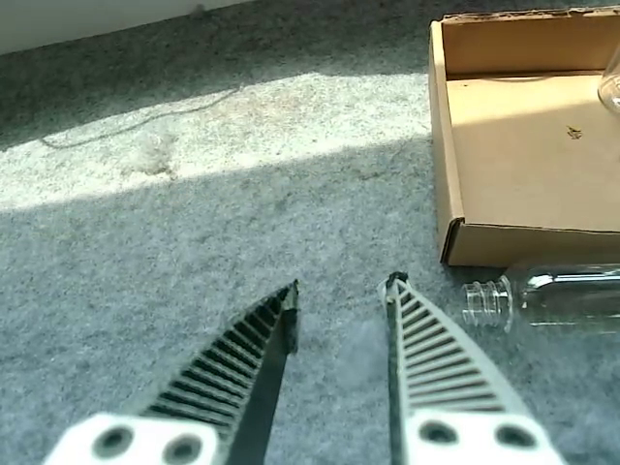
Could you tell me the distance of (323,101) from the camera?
0.996ft

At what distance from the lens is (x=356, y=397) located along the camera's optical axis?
197 millimetres

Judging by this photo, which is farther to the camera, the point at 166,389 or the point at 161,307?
the point at 161,307

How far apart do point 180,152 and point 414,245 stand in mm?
167

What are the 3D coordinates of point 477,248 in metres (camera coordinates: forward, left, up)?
(0.204, -0.078, -0.008)

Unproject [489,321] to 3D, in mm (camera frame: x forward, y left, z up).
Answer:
(195, -80, -40)

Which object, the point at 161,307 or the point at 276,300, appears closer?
the point at 276,300

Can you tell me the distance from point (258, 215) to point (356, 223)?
59mm

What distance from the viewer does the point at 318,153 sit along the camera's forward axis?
0.28 meters

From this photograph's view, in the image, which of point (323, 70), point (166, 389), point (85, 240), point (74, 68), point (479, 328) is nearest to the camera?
point (166, 389)

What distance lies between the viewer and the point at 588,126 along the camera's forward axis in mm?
260

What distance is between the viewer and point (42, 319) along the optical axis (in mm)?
240

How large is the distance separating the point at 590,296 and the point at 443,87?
0.413 ft

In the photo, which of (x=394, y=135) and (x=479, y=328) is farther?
(x=394, y=135)

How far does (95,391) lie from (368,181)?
0.600 ft

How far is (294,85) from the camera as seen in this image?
0.32 metres

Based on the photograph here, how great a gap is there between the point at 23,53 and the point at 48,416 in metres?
0.33

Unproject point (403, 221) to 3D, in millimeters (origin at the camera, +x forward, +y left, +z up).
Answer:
(243, -52, 6)

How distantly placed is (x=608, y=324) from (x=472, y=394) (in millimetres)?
144

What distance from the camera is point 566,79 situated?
281 mm

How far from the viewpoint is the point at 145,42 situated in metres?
0.37

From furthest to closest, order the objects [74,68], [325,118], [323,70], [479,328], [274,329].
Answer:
[74,68], [323,70], [325,118], [479,328], [274,329]

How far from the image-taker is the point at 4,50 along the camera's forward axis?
38.7 centimetres
